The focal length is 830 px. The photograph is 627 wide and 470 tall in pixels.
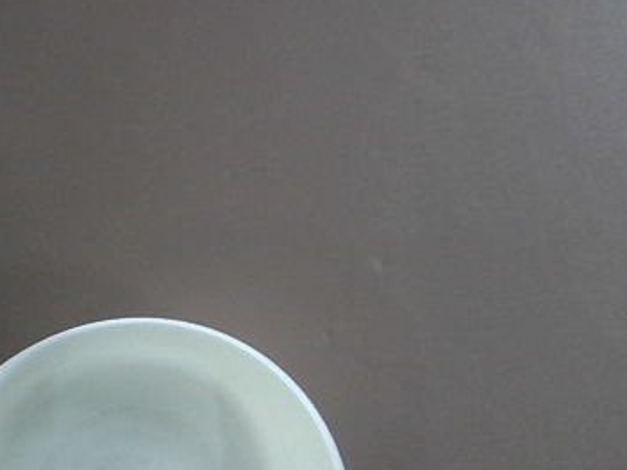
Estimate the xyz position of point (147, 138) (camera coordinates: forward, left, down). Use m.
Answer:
(0.273, 0.056, -0.032)

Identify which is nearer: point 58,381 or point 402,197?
point 58,381

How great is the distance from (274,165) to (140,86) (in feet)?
0.173

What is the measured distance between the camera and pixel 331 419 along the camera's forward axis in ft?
0.932

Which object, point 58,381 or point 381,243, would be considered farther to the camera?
point 381,243

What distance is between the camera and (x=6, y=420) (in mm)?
247

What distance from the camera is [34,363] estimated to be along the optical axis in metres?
0.241

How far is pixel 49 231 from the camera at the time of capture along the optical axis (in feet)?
0.867

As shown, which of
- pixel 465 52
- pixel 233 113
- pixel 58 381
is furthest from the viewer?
pixel 465 52

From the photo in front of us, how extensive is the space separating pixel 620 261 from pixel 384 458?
4.38 inches

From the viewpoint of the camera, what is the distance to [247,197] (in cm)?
28.1

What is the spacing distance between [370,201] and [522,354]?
7.6 cm

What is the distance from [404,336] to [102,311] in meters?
0.103

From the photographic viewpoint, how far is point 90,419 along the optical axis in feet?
0.858

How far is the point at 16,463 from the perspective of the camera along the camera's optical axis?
0.828 feet

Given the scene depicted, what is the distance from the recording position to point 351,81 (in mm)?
292

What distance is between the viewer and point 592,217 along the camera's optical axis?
1.021ft

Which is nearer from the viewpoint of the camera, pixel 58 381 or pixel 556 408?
pixel 58 381

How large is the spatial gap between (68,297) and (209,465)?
7.1 cm

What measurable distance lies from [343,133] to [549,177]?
0.253 ft

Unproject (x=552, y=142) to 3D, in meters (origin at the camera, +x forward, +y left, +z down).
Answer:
(0.309, -0.086, -0.034)

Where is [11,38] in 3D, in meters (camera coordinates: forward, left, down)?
(0.264, 0.100, -0.065)

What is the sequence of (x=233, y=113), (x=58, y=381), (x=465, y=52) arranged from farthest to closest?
(x=465, y=52) > (x=233, y=113) > (x=58, y=381)
